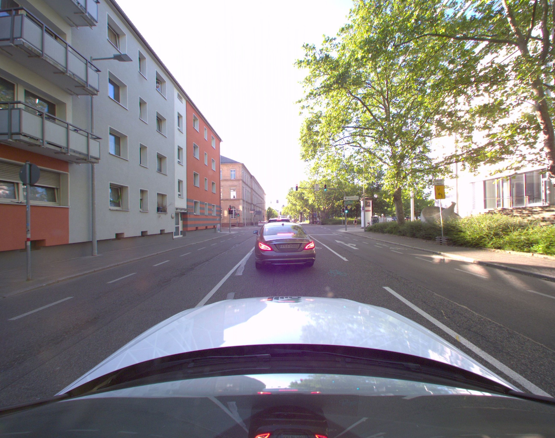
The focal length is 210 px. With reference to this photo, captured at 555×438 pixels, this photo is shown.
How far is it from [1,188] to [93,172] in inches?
110

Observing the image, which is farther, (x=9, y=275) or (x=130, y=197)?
(x=130, y=197)

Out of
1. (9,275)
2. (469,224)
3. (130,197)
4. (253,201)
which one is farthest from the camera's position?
(253,201)

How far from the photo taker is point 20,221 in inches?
264

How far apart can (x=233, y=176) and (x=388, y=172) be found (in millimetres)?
34553

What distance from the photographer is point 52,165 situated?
767 centimetres

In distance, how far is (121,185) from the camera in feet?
36.5

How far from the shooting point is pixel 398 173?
55.1 ft

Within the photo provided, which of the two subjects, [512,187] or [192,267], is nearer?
[192,267]

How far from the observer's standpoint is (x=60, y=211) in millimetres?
7943

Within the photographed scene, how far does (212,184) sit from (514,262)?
25.6 meters

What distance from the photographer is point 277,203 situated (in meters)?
48.2

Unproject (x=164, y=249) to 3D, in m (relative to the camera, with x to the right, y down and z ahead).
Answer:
(-6.45, 1.71, 11.45)

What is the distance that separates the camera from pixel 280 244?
19.1 feet

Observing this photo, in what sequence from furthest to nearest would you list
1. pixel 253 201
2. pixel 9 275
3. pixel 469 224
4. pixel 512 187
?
pixel 253 201, pixel 512 187, pixel 469 224, pixel 9 275

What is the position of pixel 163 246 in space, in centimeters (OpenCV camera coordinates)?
(-692, 170, 1223)

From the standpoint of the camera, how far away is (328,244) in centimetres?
1223

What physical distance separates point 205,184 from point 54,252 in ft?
52.4

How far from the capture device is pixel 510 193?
20088 millimetres

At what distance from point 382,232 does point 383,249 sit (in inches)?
355

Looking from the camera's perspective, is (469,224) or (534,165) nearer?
(534,165)

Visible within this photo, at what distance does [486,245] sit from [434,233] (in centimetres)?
312

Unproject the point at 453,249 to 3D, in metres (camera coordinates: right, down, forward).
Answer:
(7.76, 1.43, 9.36)
